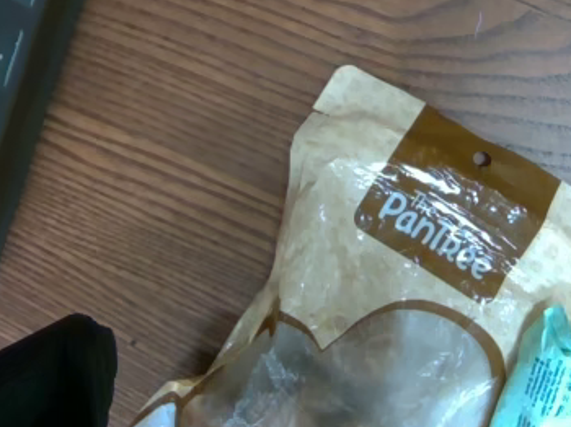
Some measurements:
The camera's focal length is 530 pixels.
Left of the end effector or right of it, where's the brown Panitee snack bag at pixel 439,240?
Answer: right
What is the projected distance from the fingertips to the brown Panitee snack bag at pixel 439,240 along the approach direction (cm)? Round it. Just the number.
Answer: 12
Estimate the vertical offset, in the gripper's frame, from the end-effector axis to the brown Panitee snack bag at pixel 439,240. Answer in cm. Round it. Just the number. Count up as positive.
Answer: -6
